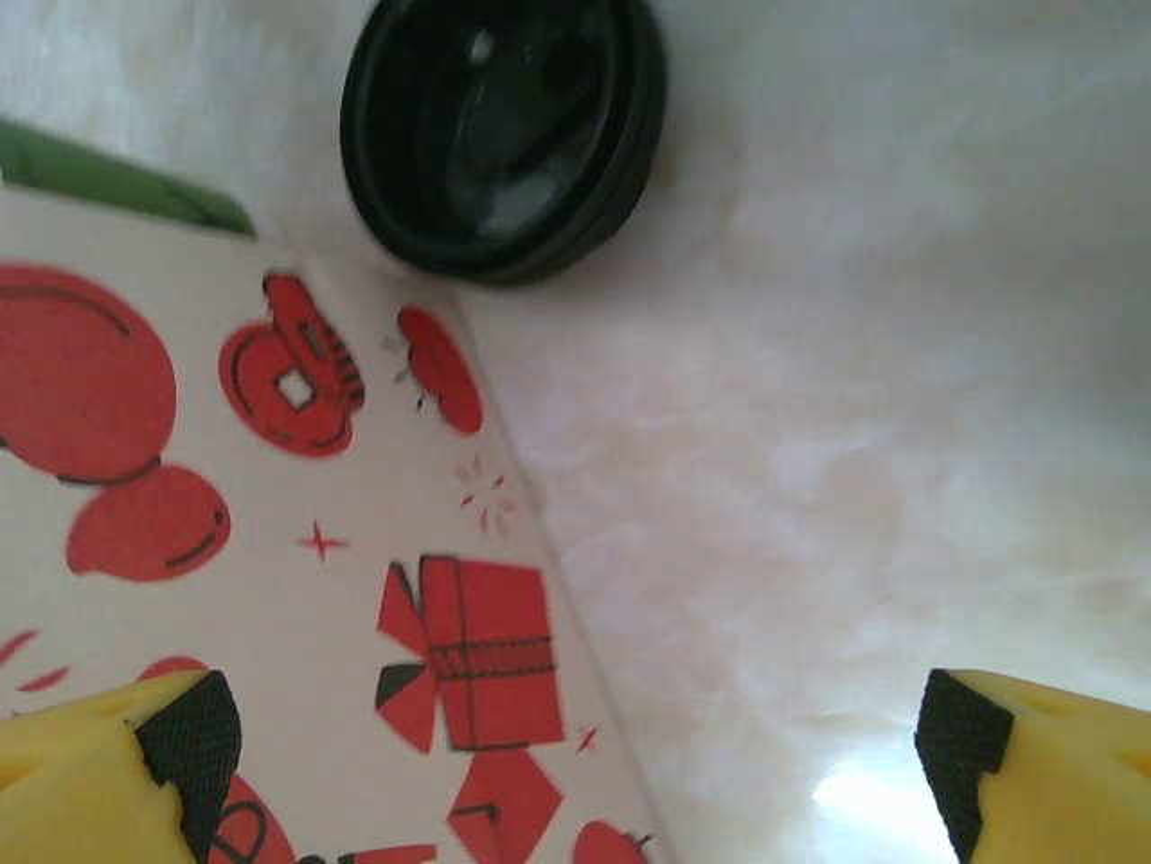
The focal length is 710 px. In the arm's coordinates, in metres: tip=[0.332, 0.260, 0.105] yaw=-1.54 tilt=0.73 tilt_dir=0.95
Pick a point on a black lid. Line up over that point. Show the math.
Black lid: pixel (500, 121)
Going straight down, the gripper lands at: (804, 575)
Offset right in the image ≈ -0.074 m
Offset up in the image ≈ 0.118 m
Image right, in the arm's axes = (cos(yaw), sin(yaw)) = (cos(-1.54), sin(-1.54)) = (0.031, -1.000)
Image up, in the arm's axes = (-sin(yaw), cos(yaw)) = (1.000, 0.031)
Move = offset right × image right + offset up × image up = -0.074 × (0.031, -1.000) + 0.118 × (1.000, 0.031) = (0.116, 0.078) m
New position = tip + move = (0.332, 0.260) + (0.116, 0.078) = (0.448, 0.338) m
Length of the move = √(0.116² + 0.078²) = 0.140 m
Already lined up (within 0.02 m)? 0.140 ≥ 0.02, so no
